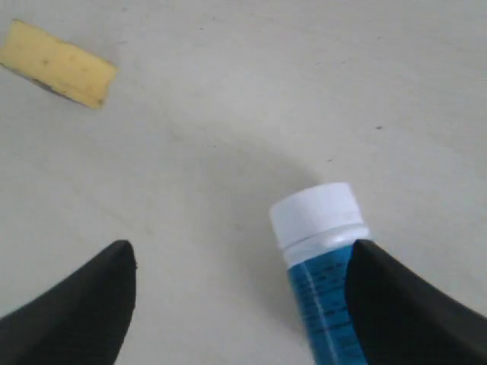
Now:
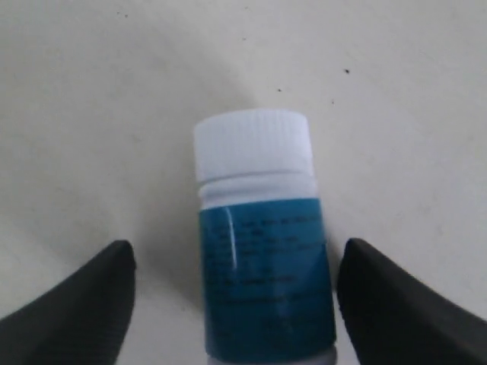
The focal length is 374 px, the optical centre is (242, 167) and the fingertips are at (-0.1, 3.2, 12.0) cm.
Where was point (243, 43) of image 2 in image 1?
[294, 135]
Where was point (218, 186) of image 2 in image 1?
[294, 249]
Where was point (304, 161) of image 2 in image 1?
[350, 215]
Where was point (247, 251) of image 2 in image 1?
[319, 293]
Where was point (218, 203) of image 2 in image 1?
[297, 261]
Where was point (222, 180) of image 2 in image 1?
[296, 244]
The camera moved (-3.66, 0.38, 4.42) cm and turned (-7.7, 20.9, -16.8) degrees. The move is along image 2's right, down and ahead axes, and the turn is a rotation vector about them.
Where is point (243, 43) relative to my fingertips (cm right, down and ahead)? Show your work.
Same point in image 1: (294, 135)
Lens distortion: small
With the camera's turn undone = (294, 135) rotated by (7.7, -20.9, 16.8) degrees = (172, 80)
Disparity in x = 172 - 243 = -71 px
Pixels from centre = 172 - 242 = -70 px
Depth = (focal length * move right - pixels from centre * move ahead) / disparity = (374 * (-3.66) - (-70) * 4.42) / (-71) = (-1368.84 - (-309.4)) / (-71) = -1059.44 / (-71) = 14.9 cm
Right of the camera = (x - centre x) * depth / focal length = (243 - 242) * 14.9 / 374 = 0.0 cm
Down from the camera = (y - centre y) * depth / focal length = (43 - 167) * 14.9 / 374 = -4.9 cm
Offset = (right, down, depth) - fingertips = (0.0, -4.9, 14.9) - (-0.1, 3.2, 12.0) = (0.1, -8.1, 2.9) cm
Between the fingers? no
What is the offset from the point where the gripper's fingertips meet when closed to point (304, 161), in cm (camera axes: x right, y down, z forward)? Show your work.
Same point in image 1: (350, 215)
Lens distortion: small
With the camera's turn undone = (350, 215) rotated by (7.7, -20.9, 16.8) degrees = (202, 172)
Disparity in x = 202 - 304 = -102 px
Pixels from centre = 202 - 242 = -40 px
Depth = (focal length * move right - pixels from centre * move ahead) / disparity = (374 * (-3.66) - (-40) * 4.42) / (-102) = (-1368.84 - (-176.8)) / (-102) = -1192.04 / (-102) = 11.7 cm
Right of the camera = (x - centre x) * depth / focal length = (304 - 242) * 11.7 / 374 = 1.9 cm
Down from the camera = (y - centre y) * depth / focal length = (161 - 167) * 11.7 / 374 = -0.2 cm
Offset = (right, down, depth) - fingertips = (1.9, -0.2, 11.7) - (-0.1, 3.2, 12.0) = (2.0, -3.4, -0.3) cm
Between the fingers? no
